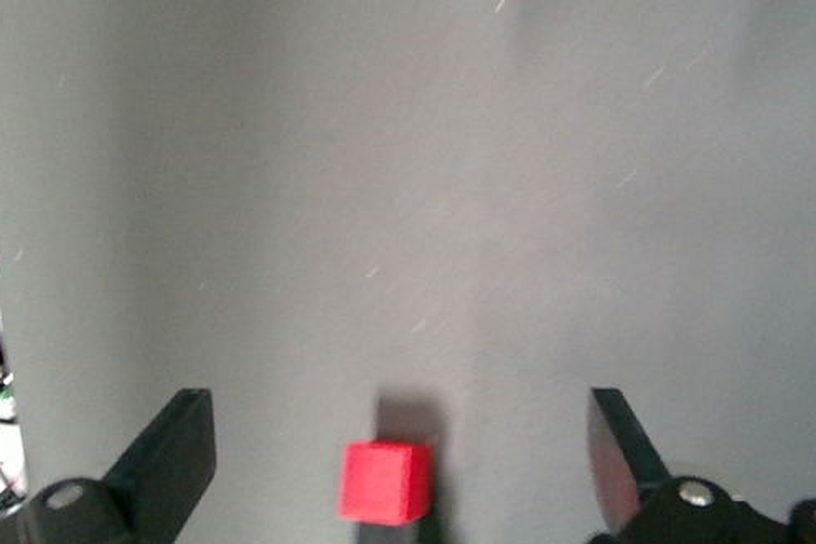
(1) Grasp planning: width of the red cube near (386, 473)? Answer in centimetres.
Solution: about 4.7 centimetres
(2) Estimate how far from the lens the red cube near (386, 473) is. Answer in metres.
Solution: about 0.329 metres
